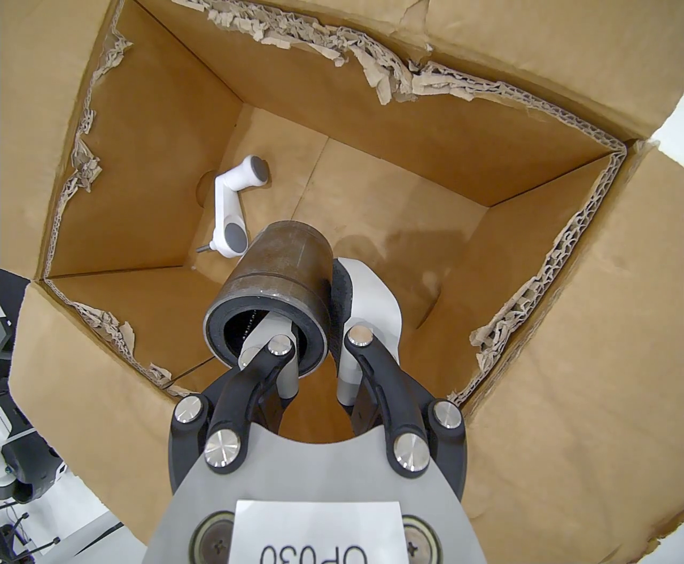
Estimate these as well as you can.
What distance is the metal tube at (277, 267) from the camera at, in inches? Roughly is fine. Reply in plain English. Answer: In camera coordinates, the metal tube at (277, 267) has a depth of 4 inches.
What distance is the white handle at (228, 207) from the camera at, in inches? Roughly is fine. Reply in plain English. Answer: In camera coordinates, the white handle at (228, 207) has a depth of 11 inches.
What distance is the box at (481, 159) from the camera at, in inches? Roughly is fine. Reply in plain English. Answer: In camera coordinates, the box at (481, 159) has a depth of 6 inches.
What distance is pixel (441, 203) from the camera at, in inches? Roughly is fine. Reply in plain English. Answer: In camera coordinates, pixel (441, 203) has a depth of 10 inches.
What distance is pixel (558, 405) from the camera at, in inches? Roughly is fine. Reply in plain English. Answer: In camera coordinates, pixel (558, 405) has a depth of 4 inches.
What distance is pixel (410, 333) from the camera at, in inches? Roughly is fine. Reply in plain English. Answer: In camera coordinates, pixel (410, 333) has a depth of 10 inches.
